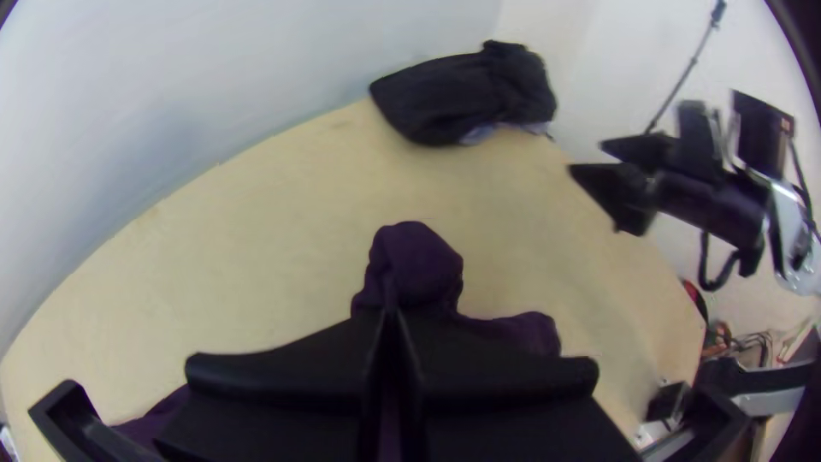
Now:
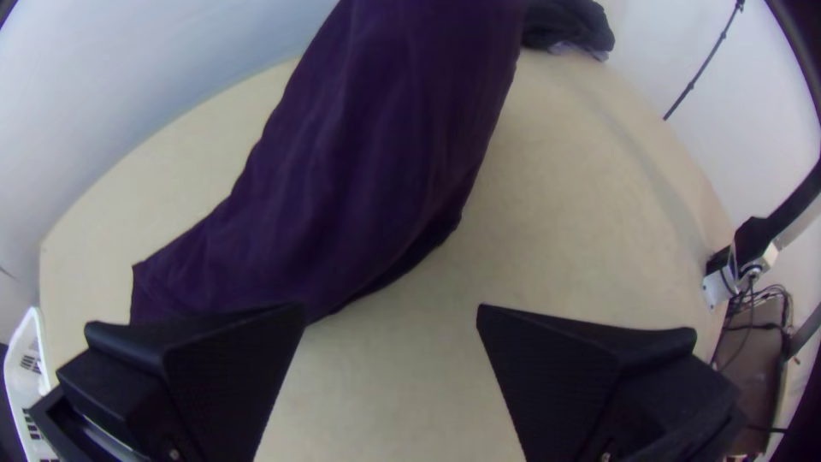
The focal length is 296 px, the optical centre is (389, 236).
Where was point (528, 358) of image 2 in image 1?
on the gripper
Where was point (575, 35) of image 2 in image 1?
[499, 113]
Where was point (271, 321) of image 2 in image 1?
on the gripper
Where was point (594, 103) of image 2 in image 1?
[513, 224]
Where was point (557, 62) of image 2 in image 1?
[467, 159]
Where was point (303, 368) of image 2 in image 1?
out of view
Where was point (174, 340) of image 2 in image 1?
on the gripper
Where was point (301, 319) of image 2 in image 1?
on the gripper
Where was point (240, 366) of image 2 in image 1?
on the gripper
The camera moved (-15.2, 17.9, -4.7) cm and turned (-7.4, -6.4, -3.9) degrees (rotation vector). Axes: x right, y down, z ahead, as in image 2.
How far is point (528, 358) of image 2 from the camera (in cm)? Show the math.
Same point in image 1: it moves with the camera, so can't triangulate
Depth ≈ 7.3 cm
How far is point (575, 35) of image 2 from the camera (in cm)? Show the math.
Same point in image 1: (499, 113)
Lens distortion: too large to triangulate
Depth ≈ 39.8 cm
